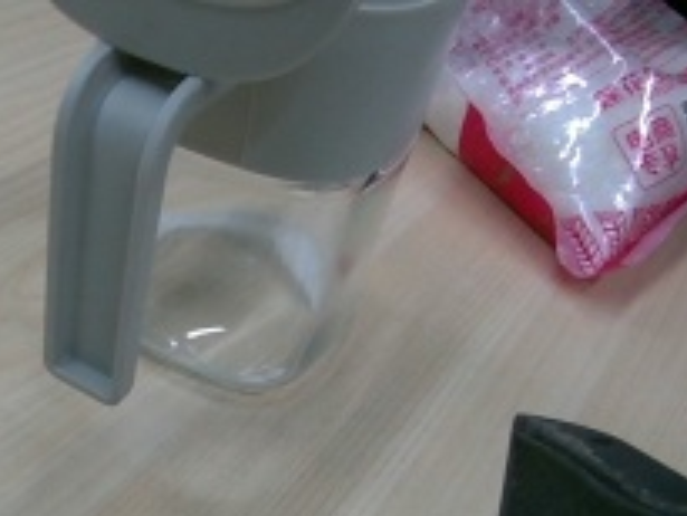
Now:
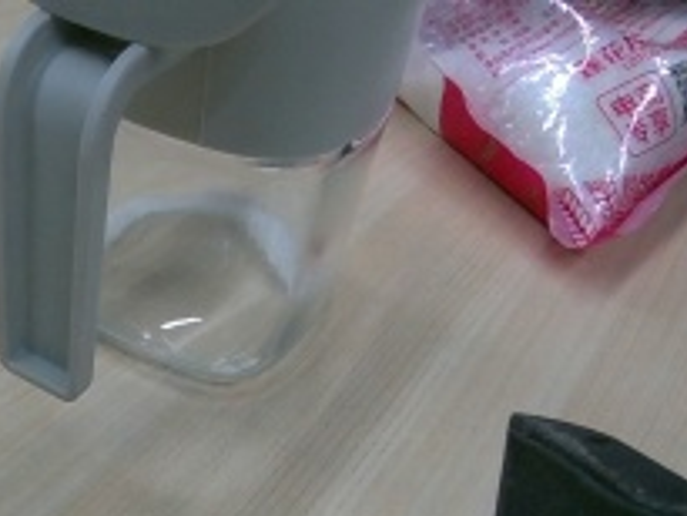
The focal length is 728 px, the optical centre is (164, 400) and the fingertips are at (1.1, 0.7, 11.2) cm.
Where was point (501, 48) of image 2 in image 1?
[524, 74]
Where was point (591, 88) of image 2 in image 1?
[608, 120]
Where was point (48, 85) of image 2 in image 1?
[107, 112]
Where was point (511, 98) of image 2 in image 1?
[530, 126]
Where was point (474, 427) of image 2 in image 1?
[489, 438]
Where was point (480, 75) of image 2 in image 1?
[502, 101]
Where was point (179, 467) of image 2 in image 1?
[210, 471]
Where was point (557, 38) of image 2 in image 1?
[582, 65]
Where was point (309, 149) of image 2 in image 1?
[342, 174]
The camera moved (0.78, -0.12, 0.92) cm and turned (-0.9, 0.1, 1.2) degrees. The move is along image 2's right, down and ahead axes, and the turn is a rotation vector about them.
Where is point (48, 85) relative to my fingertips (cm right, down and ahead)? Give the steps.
Same point in image 1: (107, 112)
Lens distortion: small
With the camera's turn undone = (107, 112) rotated by (0.9, -0.1, -1.2) degrees = (99, 100)
Disparity in x = 99 − 48 = 51 px
Pixels from centre = 99 − 164 = -65 px
Depth = (focal length × move right − pixels from centre × move ahead) / disparity = (728 × 0.78 − (-65) × 0.92) / 51 = (567.84 − (-59.8)) / 51 = 627.64 / 51 = 12.3 cm
Right of the camera = (x − centre x) × depth / focal length = (48 − 164) × 12.3 / 728 = -2.0 cm
Down from the camera = (y − centre y) × depth / focal length = (85 − 400) × 12.3 / 728 = -5.3 cm
Offset = (right, down, depth) − fingertips = (-2.0, -5.3, 12.3) − (1.1, 0.7, 11.2) = (-3.1, -6.0, 1.1) cm
If I closed now, would that point be between the fingertips? no
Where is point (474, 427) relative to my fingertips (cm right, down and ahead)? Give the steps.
Same point in image 1: (489, 438)
Lens distortion: small
With the camera's turn undone = (489, 438) rotated by (0.9, -0.1, -1.2) degrees = (488, 420)
Disparity in x = 488 − 474 = 14 px
Pixels from centre = 488 − 164 = 324 px
Depth = (focal length × move right − pixels from centre × move ahead) / disparity = (728 × 0.78 − 324 × 0.92) / 14 = (567.84 − 298.08) / 14 = 269.76 / 14 = 19.3 cm
Right of the camera = (x − centre x) × depth / focal length = (474 − 164) × 19.3 / 728 = 8.2 cm
Down from the camera = (y − centre y) × depth / focal length = (427 − 400) × 19.3 / 728 = 0.7 cm
Offset = (right, down, depth) − fingertips = (8.2, 0.7, 19.3) − (1.1, 0.7, 11.2) = (7.1, 0.0, 8.1) cm
If I closed now, would that point be between the fingertips? no
